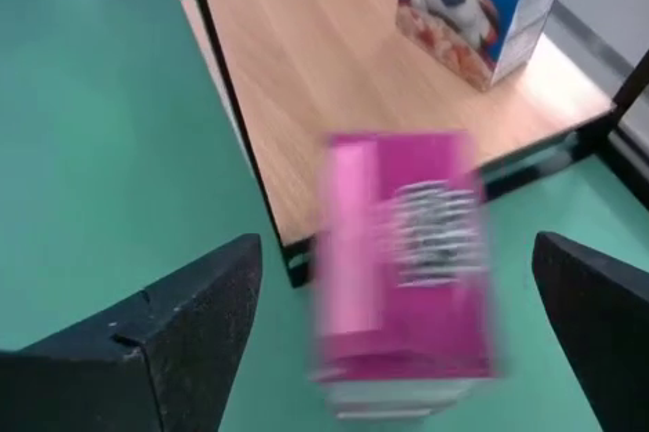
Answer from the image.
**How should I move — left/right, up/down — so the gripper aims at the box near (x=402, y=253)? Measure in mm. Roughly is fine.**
Left by 2 mm, up by 1 mm.

